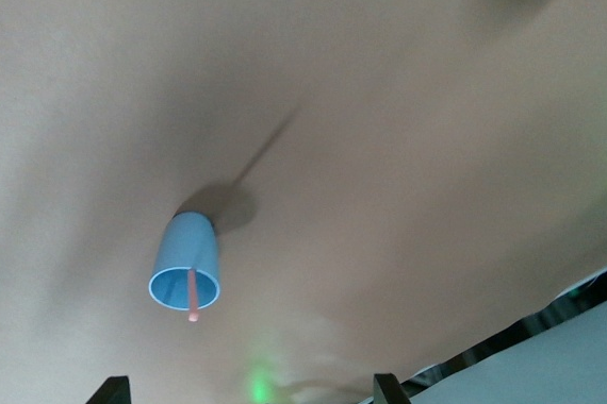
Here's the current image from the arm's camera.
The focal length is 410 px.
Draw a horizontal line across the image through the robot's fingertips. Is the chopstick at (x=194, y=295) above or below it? above
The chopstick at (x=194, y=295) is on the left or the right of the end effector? left
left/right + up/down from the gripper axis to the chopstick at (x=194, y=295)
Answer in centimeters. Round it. left: 8 cm and down: 4 cm
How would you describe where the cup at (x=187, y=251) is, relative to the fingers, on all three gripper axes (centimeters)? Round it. left: 9 cm, up: 0 cm and forward: 29 cm
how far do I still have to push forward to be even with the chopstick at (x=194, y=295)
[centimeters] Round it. 26 cm
